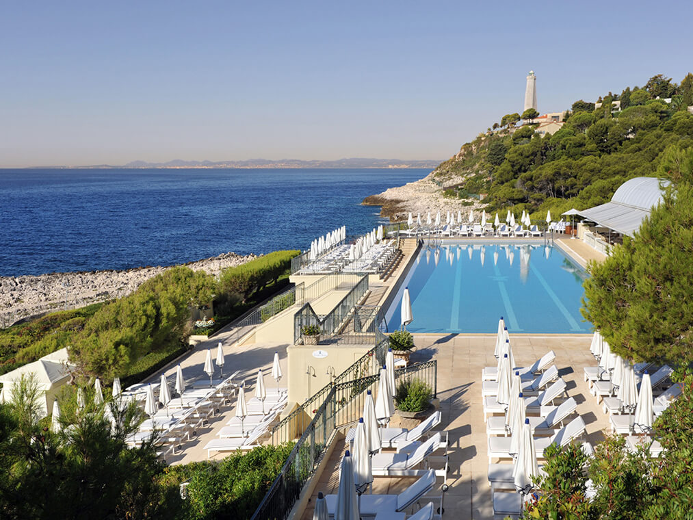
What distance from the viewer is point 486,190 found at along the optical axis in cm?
7486

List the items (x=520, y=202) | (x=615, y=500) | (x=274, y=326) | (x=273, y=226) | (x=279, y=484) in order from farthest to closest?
(x=273, y=226) > (x=520, y=202) > (x=274, y=326) > (x=279, y=484) > (x=615, y=500)

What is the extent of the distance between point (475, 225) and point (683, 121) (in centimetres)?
2835

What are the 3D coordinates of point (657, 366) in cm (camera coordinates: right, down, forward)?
(509, 174, 961)

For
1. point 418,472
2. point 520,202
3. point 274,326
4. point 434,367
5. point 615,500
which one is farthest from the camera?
point 520,202

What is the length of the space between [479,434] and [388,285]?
11.9 metres

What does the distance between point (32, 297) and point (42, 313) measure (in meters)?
7.06

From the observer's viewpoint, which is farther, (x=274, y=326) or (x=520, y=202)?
(x=520, y=202)

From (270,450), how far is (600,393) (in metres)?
5.92

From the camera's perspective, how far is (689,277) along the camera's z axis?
7399mm

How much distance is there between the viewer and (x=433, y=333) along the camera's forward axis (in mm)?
15992

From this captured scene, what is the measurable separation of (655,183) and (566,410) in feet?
71.0

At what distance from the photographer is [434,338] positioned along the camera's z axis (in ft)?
50.1

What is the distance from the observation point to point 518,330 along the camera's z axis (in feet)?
55.4

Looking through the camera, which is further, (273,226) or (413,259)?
(273,226)

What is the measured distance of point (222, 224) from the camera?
262ft

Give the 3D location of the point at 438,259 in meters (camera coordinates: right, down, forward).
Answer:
(4.50, -0.02, 28.75)

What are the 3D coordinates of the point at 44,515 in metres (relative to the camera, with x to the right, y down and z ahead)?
(-1.90, 1.61, 3.64)

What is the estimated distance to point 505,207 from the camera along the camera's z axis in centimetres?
5519

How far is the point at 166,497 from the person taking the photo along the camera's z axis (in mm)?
4284

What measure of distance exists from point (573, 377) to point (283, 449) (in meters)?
6.59

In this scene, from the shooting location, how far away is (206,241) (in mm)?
63314

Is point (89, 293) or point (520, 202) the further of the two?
point (520, 202)
